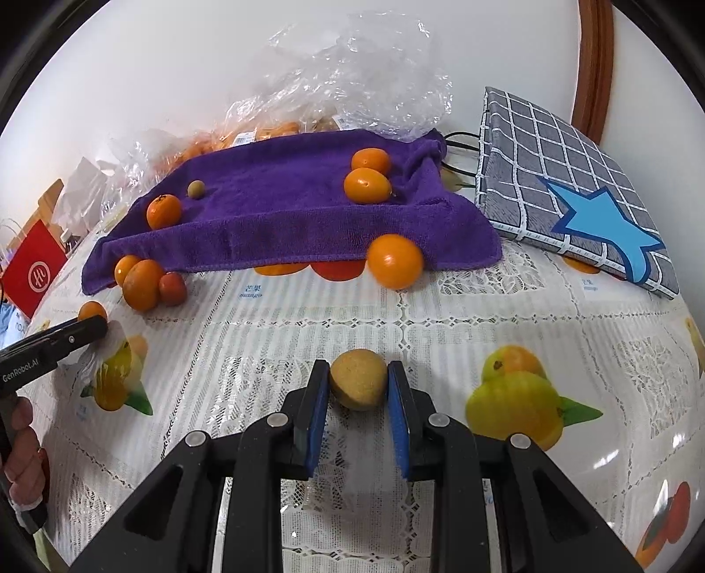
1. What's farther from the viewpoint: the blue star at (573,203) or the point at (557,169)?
The point at (557,169).
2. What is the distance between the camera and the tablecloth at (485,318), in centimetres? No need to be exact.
14 centimeters.
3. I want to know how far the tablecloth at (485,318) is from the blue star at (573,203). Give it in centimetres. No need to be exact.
18 centimeters.
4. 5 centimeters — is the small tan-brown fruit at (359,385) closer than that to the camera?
No.
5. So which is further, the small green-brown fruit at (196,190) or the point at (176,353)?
The small green-brown fruit at (196,190).
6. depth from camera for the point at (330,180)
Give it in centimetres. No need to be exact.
26 centimeters.
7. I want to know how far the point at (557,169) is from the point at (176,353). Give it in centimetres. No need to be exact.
41 centimeters.
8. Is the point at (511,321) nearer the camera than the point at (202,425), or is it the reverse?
The point at (202,425).
